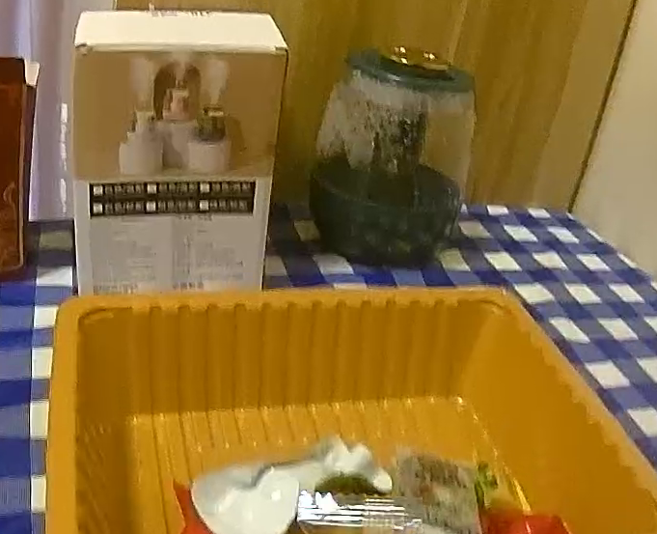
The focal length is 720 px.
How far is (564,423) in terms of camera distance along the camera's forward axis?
36.8 centimetres

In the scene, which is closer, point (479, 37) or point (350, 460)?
point (350, 460)

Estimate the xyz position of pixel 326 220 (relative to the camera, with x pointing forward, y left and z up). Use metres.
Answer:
(0.588, 0.002, 0.038)

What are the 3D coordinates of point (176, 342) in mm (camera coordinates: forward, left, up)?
(391, 84, -40)

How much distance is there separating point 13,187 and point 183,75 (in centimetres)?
14.3

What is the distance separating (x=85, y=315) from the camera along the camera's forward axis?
0.367 meters

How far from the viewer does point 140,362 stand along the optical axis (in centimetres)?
38.8

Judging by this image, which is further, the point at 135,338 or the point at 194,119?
the point at 194,119

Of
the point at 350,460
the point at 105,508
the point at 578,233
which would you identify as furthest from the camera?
the point at 578,233

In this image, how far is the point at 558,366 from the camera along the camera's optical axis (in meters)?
0.387

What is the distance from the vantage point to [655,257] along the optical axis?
0.688 meters

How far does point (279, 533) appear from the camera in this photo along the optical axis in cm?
28.7

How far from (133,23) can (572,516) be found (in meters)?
0.402

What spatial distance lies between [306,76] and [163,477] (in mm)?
380

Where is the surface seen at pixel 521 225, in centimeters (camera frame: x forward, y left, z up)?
(73.2, -19.9, 4.7)

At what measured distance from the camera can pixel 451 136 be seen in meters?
0.545

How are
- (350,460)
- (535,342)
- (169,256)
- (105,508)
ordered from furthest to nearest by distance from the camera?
(169,256) → (535,342) → (350,460) → (105,508)

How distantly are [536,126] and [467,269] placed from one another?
21.1cm

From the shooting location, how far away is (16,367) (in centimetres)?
41.2

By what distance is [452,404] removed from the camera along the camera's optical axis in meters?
0.447

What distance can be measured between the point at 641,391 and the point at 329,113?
12.66 inches

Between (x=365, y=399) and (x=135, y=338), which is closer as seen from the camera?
(x=135, y=338)

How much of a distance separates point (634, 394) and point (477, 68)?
34.4 centimetres
